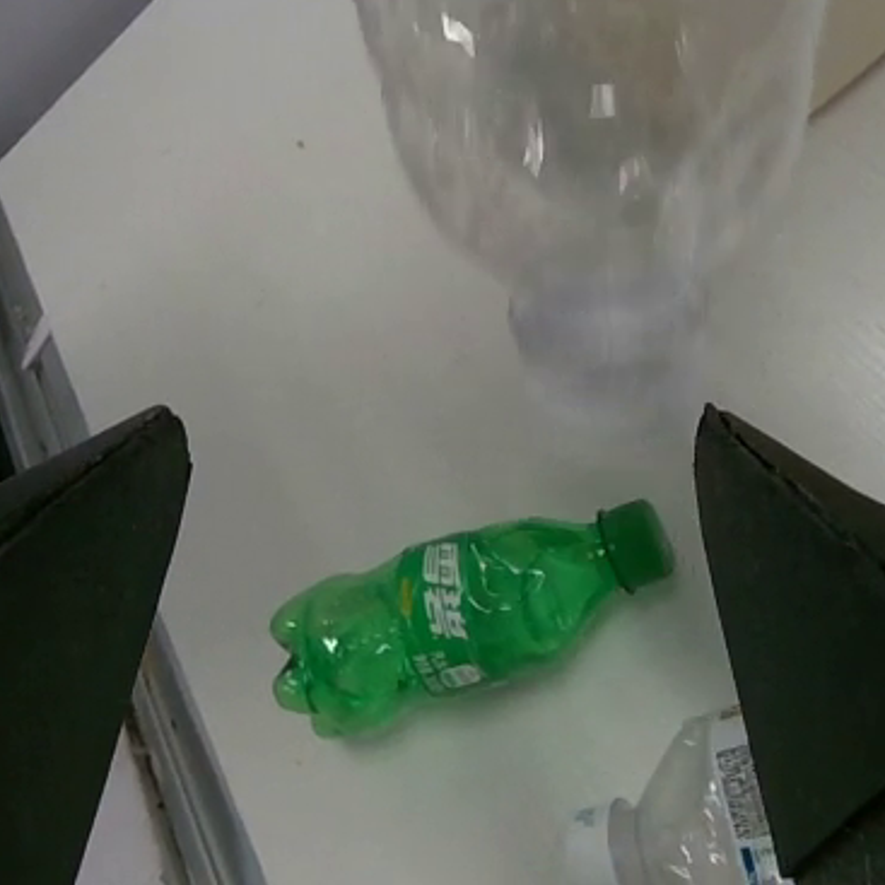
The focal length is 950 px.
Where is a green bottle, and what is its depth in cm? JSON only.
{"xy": [459, 613], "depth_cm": 33.7}
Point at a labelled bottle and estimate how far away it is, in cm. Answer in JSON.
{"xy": [686, 830], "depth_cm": 27.4}
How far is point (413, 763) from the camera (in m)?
0.385
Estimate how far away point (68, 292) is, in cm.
63.0
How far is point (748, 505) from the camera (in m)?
0.121
